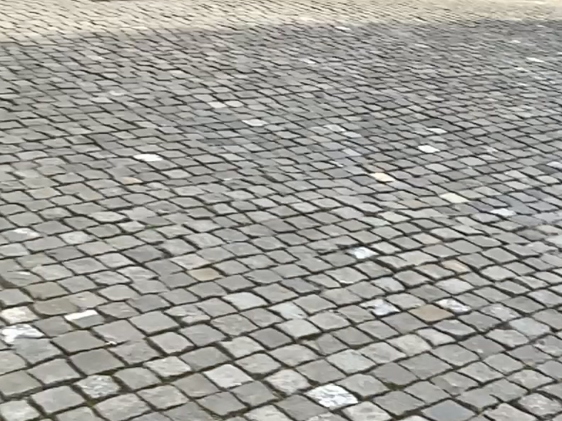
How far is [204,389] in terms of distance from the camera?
2840 millimetres

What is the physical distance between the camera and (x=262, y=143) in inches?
197

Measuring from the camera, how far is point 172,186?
432cm

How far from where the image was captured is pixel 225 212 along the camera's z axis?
408 cm

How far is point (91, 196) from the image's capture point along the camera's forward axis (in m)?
4.13

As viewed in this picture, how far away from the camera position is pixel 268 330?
318 centimetres

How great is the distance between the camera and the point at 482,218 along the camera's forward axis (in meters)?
4.27

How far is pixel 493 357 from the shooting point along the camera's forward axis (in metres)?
3.13

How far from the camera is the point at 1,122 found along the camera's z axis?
197 inches
